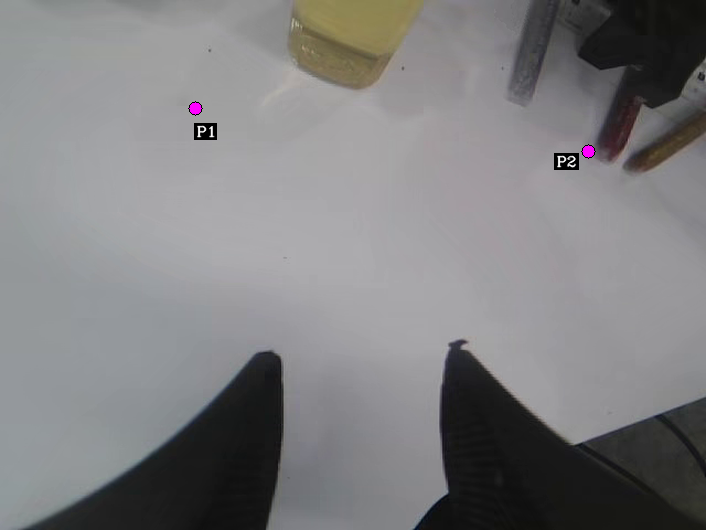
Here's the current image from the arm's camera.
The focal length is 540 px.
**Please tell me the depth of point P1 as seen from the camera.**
around 312 mm

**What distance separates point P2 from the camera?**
around 357 mm

